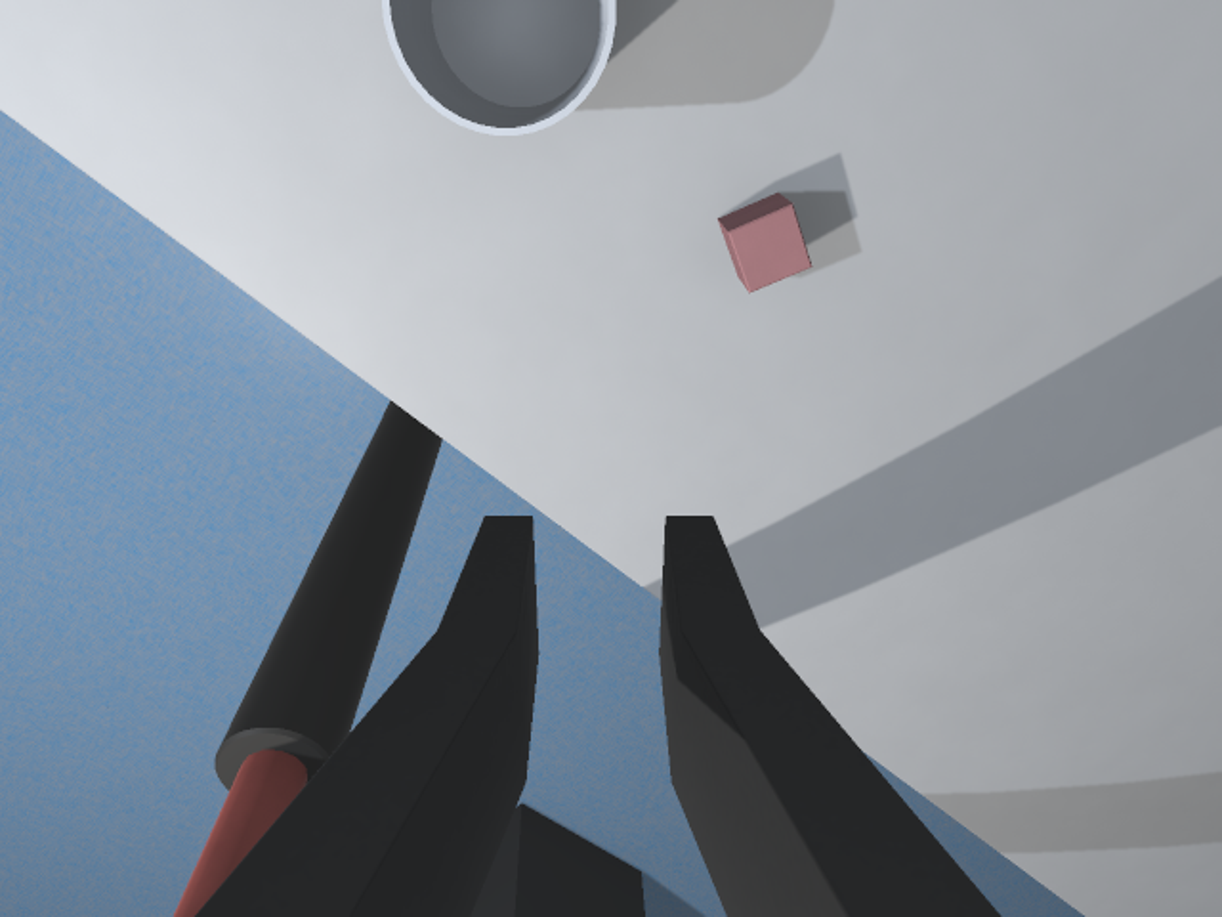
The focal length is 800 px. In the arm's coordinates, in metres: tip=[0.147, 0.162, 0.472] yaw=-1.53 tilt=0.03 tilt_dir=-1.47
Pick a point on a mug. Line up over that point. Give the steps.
Mug: pixel (501, 58)
Spot straight below the gripper: (577, 166)
Gap right in the picture ≈ -0.039 m
Gap up in the picture ≈ 0.053 m
Picture right, in the arm's axes = (cos(yaw), sin(yaw)) = (cos(-1.53), sin(-1.53)) = (0.041, -0.999)
Picture up, in the arm's axes = (-sin(yaw), cos(yaw)) = (0.999, 0.041)
Move = gap right × picture right + gap up × picture up = -0.039 × (0.041, -0.999) + 0.053 × (0.999, 0.041) = (0.051, 0.041) m
New position = tip + move = (0.147, 0.162) + (0.051, 0.041) = (0.198, 0.203) m
Length of the move = √(0.051² + 0.041²) = 0.065 m
Lined up already (within 0.02 m)? 0.065 ≥ 0.02, so no
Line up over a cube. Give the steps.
Cube: pixel (764, 241)
Spot straight below the gripper: (577, 166)
Gap right in the picture ≈ 0.099 m
Gap up in the picture ≈ -0.033 m
Picture right, in the arm's axes = (cos(yaw), sin(yaw)) = (cos(-1.53), sin(-1.53)) = (0.041, -0.999)
Picture up, in the arm's axes = (-sin(yaw), cos(yaw)) = (0.999, 0.041)
Move = gap right × picture right + gap up × picture up = 0.099 × (0.041, -0.999) + (-0.033) × (0.999, 0.041) = (-0.029, -0.100) m
New position = tip + move = (0.147, 0.162) + (-0.029, -0.100) = (0.118, 0.062) m
Length of the move = √((-0.029)² + (-0.100)²) = 0.104 m
Lined up already (within 0.02 m)? 0.104 ≥ 0.02, so no
